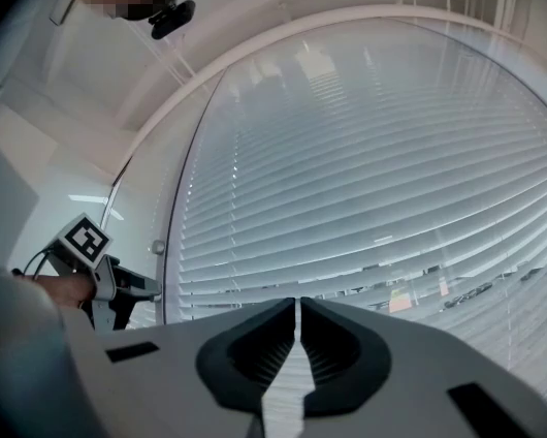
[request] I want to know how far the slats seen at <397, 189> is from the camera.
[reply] ~0.156 meters
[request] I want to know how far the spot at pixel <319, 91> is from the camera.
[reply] ~0.289 meters
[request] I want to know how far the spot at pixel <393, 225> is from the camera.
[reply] ~0.147 meters
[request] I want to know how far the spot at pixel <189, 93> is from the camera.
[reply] ~1.036 meters
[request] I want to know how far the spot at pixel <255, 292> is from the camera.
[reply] ~0.203 meters
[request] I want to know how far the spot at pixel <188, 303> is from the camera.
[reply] ~0.257 meters
